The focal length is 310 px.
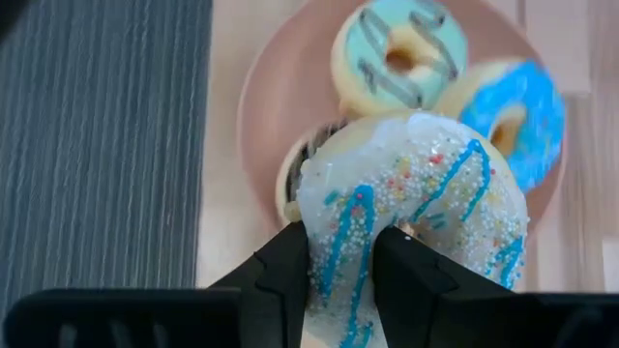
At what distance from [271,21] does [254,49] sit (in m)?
0.02

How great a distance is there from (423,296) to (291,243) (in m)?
0.04

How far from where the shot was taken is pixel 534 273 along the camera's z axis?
19.3 centimetres

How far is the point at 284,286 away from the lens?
0.201 ft

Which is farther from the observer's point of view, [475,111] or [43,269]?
[43,269]

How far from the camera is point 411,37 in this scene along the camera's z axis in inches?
6.74

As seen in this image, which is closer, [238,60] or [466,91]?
[466,91]

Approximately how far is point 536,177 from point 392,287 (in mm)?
128

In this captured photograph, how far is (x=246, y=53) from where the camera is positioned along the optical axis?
20.5 centimetres

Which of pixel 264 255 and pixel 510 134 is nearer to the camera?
pixel 264 255

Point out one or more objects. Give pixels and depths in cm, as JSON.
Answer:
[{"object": "light blue donut", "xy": [399, 56], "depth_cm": 17.1}, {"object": "bright blue donut", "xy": [513, 106], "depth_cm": 14.6}, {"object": "cream donut", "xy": [416, 193], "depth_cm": 9.0}, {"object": "pink plate", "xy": [256, 106], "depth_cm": 18.3}]

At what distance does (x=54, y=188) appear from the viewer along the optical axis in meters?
0.20

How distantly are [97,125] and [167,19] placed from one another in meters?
0.08

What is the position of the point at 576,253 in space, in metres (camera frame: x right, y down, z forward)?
(0.166, 0.047, 0.194)

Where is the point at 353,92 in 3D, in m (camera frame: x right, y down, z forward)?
(0.023, -0.049, 0.178)

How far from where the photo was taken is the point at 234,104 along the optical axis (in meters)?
0.20

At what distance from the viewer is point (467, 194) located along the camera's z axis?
9.3cm

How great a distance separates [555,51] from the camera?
8.12 inches
